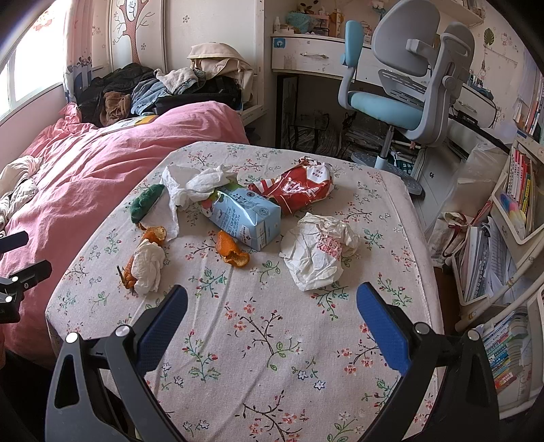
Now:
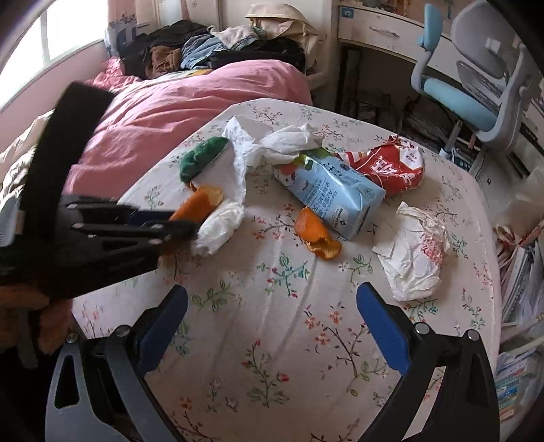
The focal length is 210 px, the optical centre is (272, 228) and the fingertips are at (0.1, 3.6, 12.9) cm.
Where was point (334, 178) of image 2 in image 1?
[238, 205]
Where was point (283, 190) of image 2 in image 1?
[208, 221]
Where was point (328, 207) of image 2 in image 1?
[237, 228]
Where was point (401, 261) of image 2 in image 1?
[299, 260]
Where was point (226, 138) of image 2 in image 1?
[162, 184]
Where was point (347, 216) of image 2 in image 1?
[249, 232]
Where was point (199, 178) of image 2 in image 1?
[145, 219]
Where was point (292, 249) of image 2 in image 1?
[214, 263]
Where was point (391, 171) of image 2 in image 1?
[299, 189]
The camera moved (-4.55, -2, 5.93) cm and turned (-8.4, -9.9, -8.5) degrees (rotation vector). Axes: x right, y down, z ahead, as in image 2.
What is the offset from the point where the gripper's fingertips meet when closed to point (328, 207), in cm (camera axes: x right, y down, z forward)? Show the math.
Same point in image 1: (237, 228)
Lens distortion: small
With the camera's turn undone = (237, 228) rotated by (8.4, 9.9, 8.5) degrees = (276, 195)
Parallax in x = 276 - 328 = -52 px
Pixels from centre = 276 - 272 = 4 px
Depth = (focal length * move right - pixels from centre * move ahead) / parallax = (210 * (-4.55) - 4 * 5.93) / (-52) = (-955.5 - 23.72) / (-52) = -979.22 / (-52) = 18.8 cm
Right of the camera: about 5.2 cm
Down from the camera: about -1.9 cm
From the fingertips = (right, down, depth) - fingertips = (5.2, -1.9, 18.8) - (0.1, 3.6, 12.9) = (5.1, -5.5, 5.9) cm
Would closing now pinch that exact spot? no
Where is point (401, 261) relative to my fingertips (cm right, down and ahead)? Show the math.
Same point in image 1: (299, 260)
Lens distortion: too large to triangulate
Estimated depth: about 15.1 cm
Right of the camera: about 10.8 cm
Down from the camera: about 2.8 cm
From the fingertips = (right, down, depth) - fingertips = (10.8, 2.8, 15.1) - (0.1, 3.6, 12.9) = (10.7, -0.8, 2.2) cm
Would closing now pinch that exact spot? no
